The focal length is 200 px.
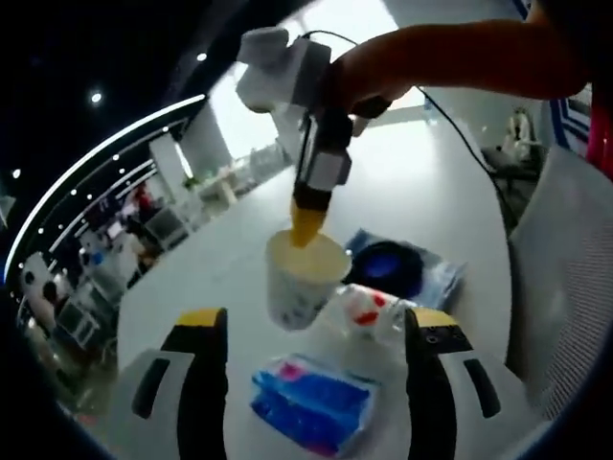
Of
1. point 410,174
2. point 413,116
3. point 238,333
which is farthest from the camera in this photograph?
point 413,116

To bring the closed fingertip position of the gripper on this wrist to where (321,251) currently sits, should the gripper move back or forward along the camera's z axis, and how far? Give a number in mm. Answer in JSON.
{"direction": "forward", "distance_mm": 54}

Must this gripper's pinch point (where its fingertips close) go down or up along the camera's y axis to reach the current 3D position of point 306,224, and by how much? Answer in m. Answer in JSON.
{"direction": "up", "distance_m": 0.051}

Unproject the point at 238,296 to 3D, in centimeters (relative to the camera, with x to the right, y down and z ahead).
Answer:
(-16.1, 15.2, 39.1)

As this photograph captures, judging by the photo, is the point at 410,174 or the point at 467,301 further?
the point at 410,174

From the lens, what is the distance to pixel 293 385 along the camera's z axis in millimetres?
189

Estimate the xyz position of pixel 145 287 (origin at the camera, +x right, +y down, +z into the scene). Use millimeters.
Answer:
(-724, 265, 610)

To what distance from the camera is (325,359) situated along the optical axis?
22.0 centimetres

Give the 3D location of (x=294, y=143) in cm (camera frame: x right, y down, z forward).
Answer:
(-16.8, -67.4, 158.1)

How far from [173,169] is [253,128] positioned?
2.89 m

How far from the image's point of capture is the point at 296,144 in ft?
5.18

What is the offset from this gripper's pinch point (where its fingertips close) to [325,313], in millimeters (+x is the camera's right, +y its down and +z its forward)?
(18, 84, 164)

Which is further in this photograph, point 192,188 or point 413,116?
point 192,188

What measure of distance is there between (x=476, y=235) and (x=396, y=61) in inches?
12.72

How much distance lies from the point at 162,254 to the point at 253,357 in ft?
7.92

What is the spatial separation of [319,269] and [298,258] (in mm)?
21

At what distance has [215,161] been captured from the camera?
4673 mm

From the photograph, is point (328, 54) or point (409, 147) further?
point (409, 147)

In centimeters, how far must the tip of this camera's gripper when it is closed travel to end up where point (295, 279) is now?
2.8

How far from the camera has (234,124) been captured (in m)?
3.60

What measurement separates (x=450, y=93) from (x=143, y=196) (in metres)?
6.64

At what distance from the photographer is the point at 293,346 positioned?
25.4cm

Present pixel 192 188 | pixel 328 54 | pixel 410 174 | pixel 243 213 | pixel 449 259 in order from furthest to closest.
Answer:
pixel 192 188
pixel 243 213
pixel 410 174
pixel 449 259
pixel 328 54

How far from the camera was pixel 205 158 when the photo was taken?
4911 mm

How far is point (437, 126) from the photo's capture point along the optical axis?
1.15 metres

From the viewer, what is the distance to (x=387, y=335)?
0.19m

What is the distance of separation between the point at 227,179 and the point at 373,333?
3664 millimetres
